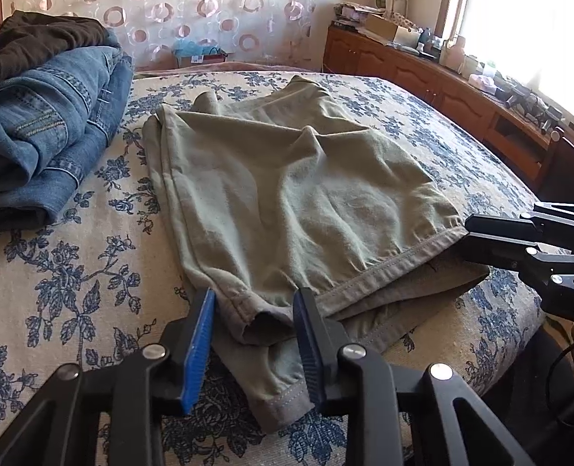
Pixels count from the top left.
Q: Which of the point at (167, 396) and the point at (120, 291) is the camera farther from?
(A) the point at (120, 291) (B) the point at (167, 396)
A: (A)
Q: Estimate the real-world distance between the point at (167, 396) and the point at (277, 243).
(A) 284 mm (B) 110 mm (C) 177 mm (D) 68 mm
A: (B)
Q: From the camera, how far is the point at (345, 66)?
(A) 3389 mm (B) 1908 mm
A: (B)
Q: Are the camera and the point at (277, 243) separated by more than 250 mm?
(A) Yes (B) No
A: (B)
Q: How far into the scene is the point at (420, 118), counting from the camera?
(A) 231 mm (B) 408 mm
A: (B)
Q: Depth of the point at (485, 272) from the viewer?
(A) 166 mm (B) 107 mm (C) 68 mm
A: (A)
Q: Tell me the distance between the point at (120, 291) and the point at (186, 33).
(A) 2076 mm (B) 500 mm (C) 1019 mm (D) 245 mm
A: (A)
